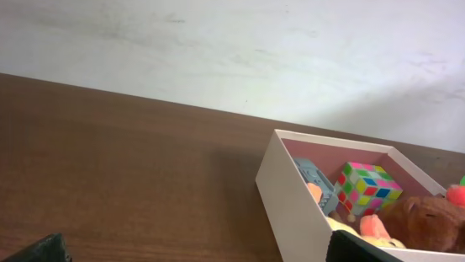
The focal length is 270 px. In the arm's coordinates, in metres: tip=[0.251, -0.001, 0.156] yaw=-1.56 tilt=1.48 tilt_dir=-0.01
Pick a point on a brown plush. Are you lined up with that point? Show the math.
Brown plush: pixel (425, 221)
Spot straight below the gripper: below the image
Error right in the image ≈ 0.242 m
Error up in the image ≈ 0.128 m
Image right, in the arm's axes = (cos(yaw), sin(yaw)) = (cos(-1.56), sin(-1.56)) = (0.011, -1.000)
Image up, in the arm's axes = (-sin(yaw), cos(yaw)) = (1.000, 0.011)
Move = error right × image right + error up × image up = 0.242 × (0.011, -1.000) + 0.128 × (1.000, 0.011) = (0.131, -0.241) m
Goal = tip + move = (0.251, -0.001) + (0.131, -0.241) = (0.382, -0.242) m
Length of the move = √(0.131² + (-0.241)²) = 0.274 m
Lined up (within 0.02 m)? 0.274 ≥ 0.02, so no
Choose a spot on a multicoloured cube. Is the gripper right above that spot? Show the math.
Multicoloured cube: pixel (367, 189)
Spot straight below the gripper: below the image
Error right in the image ≈ 0.255 m
Error up in the image ≈ 0.225 m
Image right, in the arm's axes = (cos(yaw), sin(yaw)) = (cos(-1.56), sin(-1.56)) = (0.011, -1.000)
Image up, in the arm's axes = (-sin(yaw), cos(yaw)) = (1.000, 0.011)
Move = error right × image right + error up × image up = 0.255 × (0.011, -1.000) + 0.225 × (1.000, 0.011) = (0.228, -0.253) m
Goal = tip + move = (0.251, -0.001) + (0.228, -0.253) = (0.479, -0.254) m
Length of the move = √(0.228² + (-0.253)²) = 0.341 m
Lined up (within 0.02 m)? 0.341 ≥ 0.02, so no
